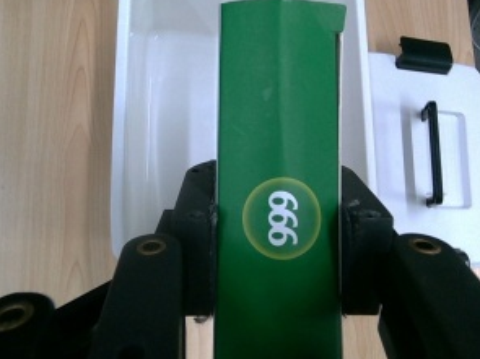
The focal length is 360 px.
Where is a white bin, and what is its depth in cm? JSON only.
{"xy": [163, 82], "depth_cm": 35.3}
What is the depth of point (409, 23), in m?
0.427
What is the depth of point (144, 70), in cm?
34.7
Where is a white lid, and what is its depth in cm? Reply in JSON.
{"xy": [456, 179], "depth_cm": 37.6}
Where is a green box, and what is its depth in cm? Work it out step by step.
Pixel: (279, 179)
Endpoints: (218, 181), (337, 182)
Span in the image = √((337 - 218)² + (182 - 181)²) = 119 px
Actual span ≈ 2.8 cm
Distance from the camera = focal length × actual span / span in the image = 360 × 2.8 / 119 = 8.5 cm
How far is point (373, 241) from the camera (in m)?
0.077
